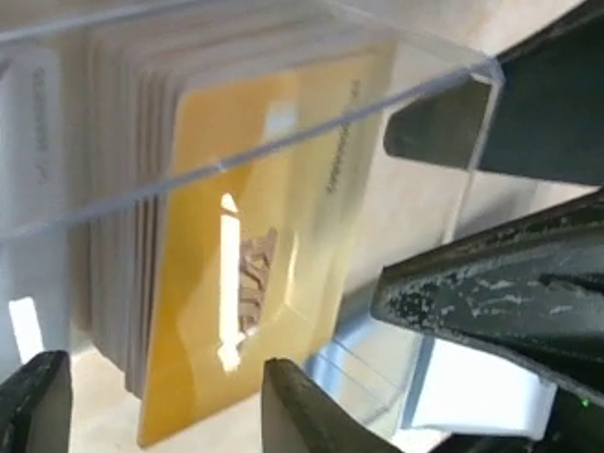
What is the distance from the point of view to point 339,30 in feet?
0.56

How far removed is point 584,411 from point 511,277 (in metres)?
0.44

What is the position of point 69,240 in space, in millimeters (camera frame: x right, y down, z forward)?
(-55, 3, 181)

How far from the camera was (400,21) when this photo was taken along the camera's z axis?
0.24m

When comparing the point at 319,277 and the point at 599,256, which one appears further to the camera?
the point at 319,277

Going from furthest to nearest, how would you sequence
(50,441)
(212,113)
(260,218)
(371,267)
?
(371,267)
(260,218)
(212,113)
(50,441)

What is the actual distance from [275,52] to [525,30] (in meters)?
0.17

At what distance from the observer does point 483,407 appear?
37.9 centimetres

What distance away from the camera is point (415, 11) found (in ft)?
0.81

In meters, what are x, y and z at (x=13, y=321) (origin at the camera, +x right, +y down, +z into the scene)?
(-0.066, 0.022, 0.174)

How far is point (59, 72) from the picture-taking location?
6.14 inches

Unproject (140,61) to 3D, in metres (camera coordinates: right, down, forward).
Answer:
(-0.030, -0.031, 0.148)

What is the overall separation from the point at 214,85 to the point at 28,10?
4.3 centimetres

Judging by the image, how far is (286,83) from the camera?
15.0cm

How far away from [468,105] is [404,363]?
0.529ft

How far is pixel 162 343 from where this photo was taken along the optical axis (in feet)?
0.53

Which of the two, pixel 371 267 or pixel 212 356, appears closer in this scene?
pixel 212 356

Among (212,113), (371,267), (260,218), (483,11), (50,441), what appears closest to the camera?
(50,441)

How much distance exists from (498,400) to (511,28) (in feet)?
0.57

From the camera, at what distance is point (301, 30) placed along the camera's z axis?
17.0cm

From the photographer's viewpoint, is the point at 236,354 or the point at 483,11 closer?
the point at 236,354

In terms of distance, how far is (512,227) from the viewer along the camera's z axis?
16.3 centimetres

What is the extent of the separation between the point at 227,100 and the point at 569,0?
20.9 cm
